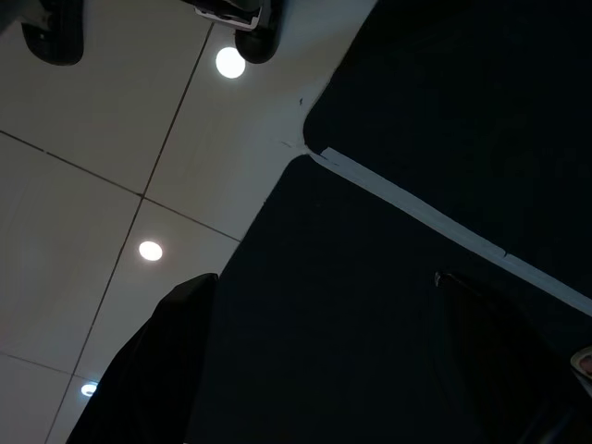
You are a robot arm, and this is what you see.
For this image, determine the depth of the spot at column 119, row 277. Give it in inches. 30.9 in
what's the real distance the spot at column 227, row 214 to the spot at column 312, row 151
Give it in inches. 7.9 in
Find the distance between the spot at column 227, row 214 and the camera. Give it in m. 0.687 m
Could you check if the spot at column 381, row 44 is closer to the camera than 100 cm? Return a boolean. true
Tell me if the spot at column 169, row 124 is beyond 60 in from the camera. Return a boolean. false
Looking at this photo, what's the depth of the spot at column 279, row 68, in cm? 55.0 cm
